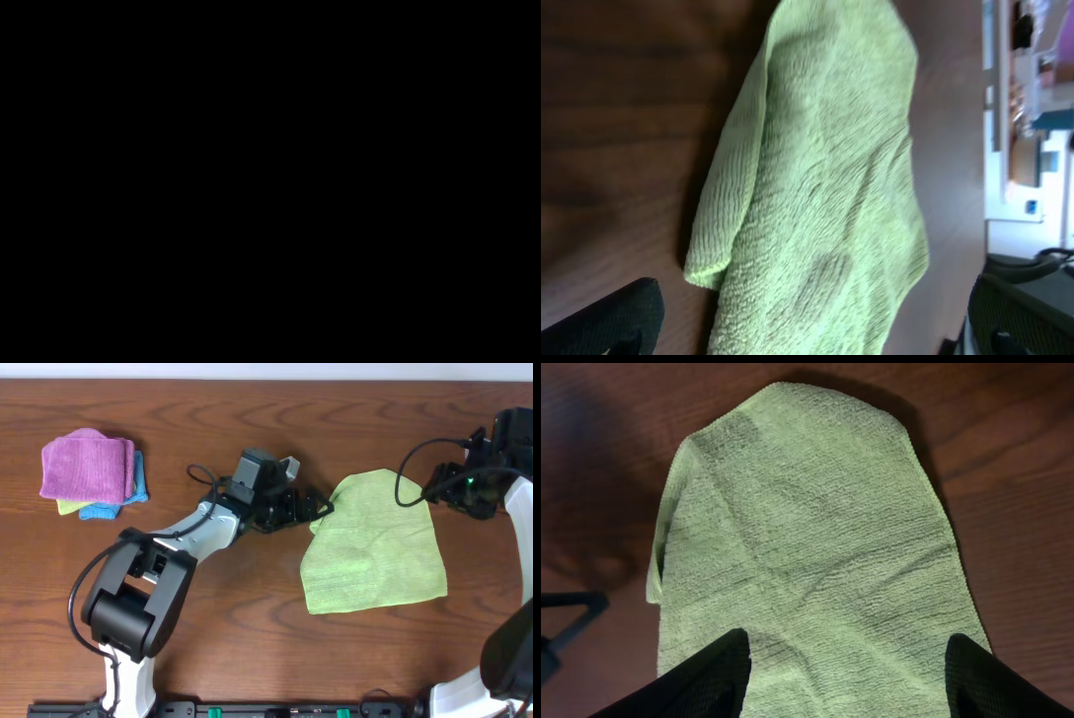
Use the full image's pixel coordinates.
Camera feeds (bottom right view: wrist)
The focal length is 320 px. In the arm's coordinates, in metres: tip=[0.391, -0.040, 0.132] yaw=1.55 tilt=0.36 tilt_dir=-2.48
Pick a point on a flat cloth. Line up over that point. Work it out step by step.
Flat cloth: at (811, 540)
Where the gripper would land: (892, 560)
Offset right in the image ≈ -0.061 m
Offset up in the image ≈ 0.011 m
Image right, in the arm's axes = (cos(yaw), sin(yaw)) = (cos(1.55), sin(1.55)) = (0.021, 1.000)
Image up, in the arm's axes = (-sin(yaw), cos(yaw)) = (-1.000, 0.021)
Move = offset right * image right + offset up * image up = -0.061 * (0.021, 1.000) + 0.011 * (-1.000, 0.021) = (-0.012, -0.061) m
Target = tip + move = (0.391, -0.040) + (-0.012, -0.061) = (0.379, -0.101) m
Length of the move = sqrt((-0.012)^2 + (-0.061)^2) = 0.062 m
Lined up before the move (within 0.02 m)? 0.062 >= 0.02, so no
